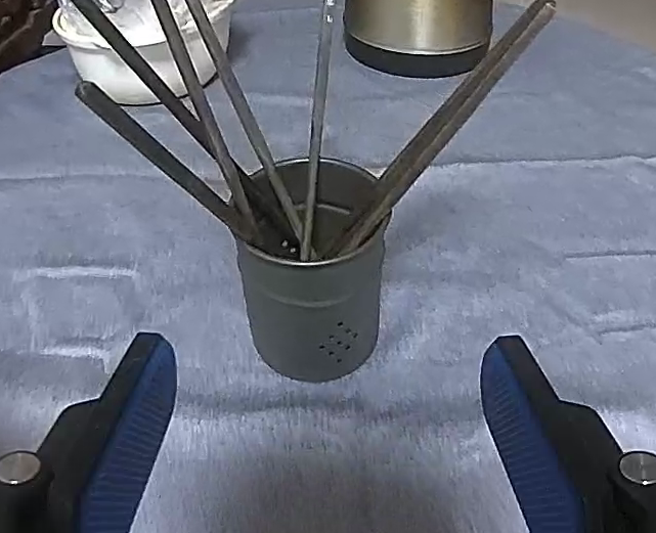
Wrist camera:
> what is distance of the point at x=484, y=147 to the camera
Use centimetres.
Estimated at 48.5 centimetres.
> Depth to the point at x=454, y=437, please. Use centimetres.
That's 32.9 centimetres.
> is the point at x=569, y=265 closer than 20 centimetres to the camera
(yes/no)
no
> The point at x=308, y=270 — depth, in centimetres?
I'd estimate 27.8 centimetres.
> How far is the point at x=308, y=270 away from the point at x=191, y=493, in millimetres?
The distance is about 134 millimetres.
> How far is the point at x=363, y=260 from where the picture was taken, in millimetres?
Around 291 millimetres.
